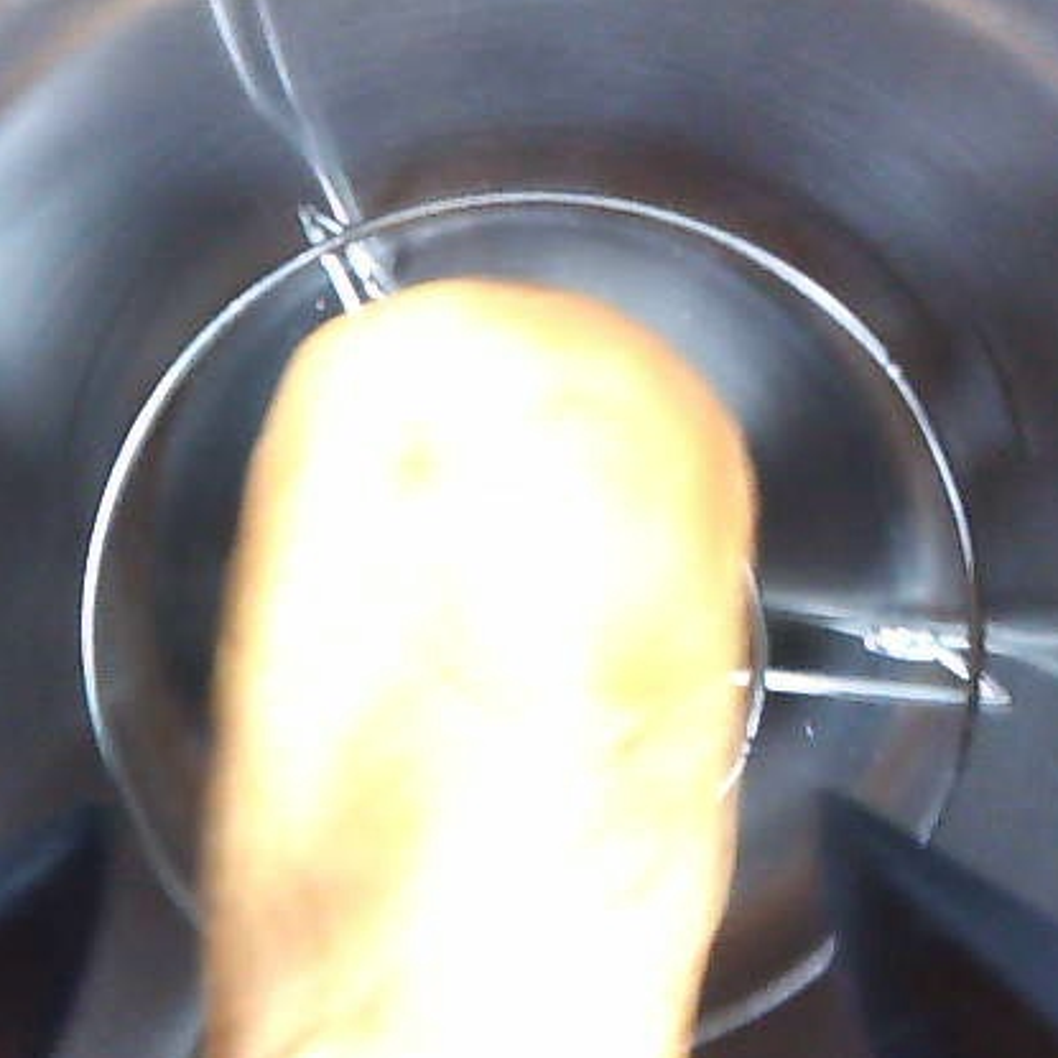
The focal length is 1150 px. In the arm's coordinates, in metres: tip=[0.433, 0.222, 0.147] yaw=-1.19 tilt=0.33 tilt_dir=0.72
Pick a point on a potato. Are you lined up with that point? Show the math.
Potato: at (480, 720)
Going straight down, the gripper lands at: (470, 836)
Gap right in the image ≈ 0.003 m
Gap up in the image ≈ 0.017 m
Image right, in the arm's axes = (cos(yaw), sin(yaw)) = (cos(-1.19), sin(-1.19)) = (0.372, -0.928)
Image up, in the arm's axes = (-sin(yaw), cos(yaw)) = (0.928, 0.372)
Move = gap right × image right + gap up × image up = 0.003 × (0.372, -0.928) + 0.017 × (0.928, 0.372) = (0.017, 0.004) m
New position = tip + move = (0.433, 0.222) + (0.017, 0.004) = (0.450, 0.226) m
Distance to move = √(0.017² + 0.004²) = 0.017 m
Lined up (within 0.02 m)? 0.017 < 0.02, so yes
